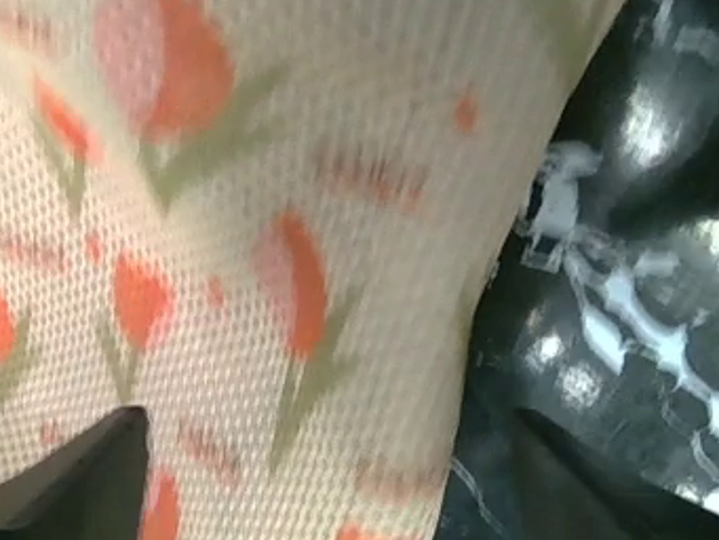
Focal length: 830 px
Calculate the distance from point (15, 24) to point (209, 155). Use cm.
4.1 cm
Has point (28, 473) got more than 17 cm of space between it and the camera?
no
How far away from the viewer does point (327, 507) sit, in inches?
6.3 in
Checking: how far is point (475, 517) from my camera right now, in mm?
235 mm
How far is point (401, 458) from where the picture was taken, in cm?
15.2 cm
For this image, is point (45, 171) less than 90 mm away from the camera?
no
